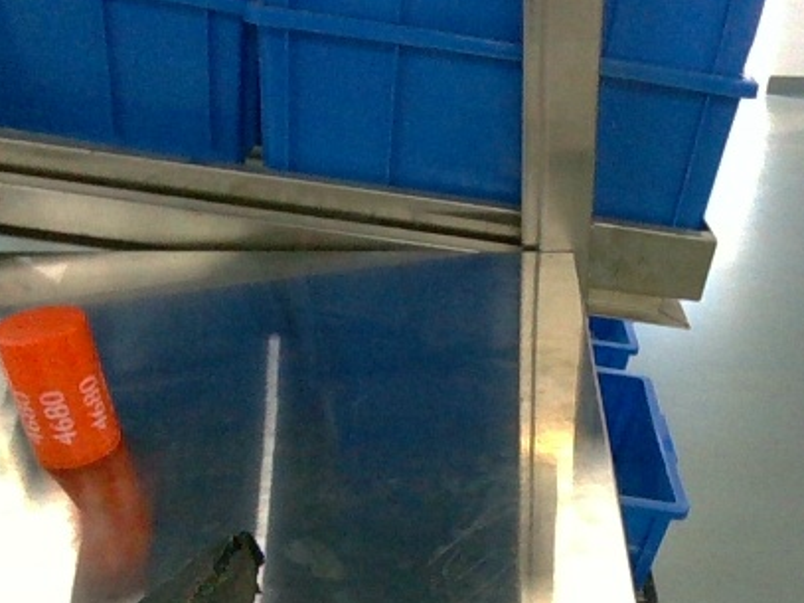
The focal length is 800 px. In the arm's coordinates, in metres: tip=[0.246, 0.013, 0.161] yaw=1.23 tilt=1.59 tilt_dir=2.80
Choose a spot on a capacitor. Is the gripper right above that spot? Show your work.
Capacitor: at (58, 386)
Spot straight below the gripper: below the picture
Error right in the picture ≈ -0.253 m
Error up in the picture ≈ 0.293 m
Picture right, in the arm's axes = (cos(yaw), sin(yaw)) = (cos(1.23), sin(1.23)) = (0.334, 0.942)
Picture up, in the arm's axes = (-sin(yaw), cos(yaw)) = (-0.942, 0.334)
Move = error right × picture right + error up × picture up = -0.253 × (0.334, 0.942) + 0.293 × (-0.942, 0.334) = (-0.361, -0.140) m
Goal = tip + move = (0.246, 0.013) + (-0.361, -0.140) = (-0.115, -0.127) m
Distance to move = √((-0.361)² + (-0.140)²) = 0.387 m
Lined up (within 0.02 m)? 0.387 ≥ 0.02, so no
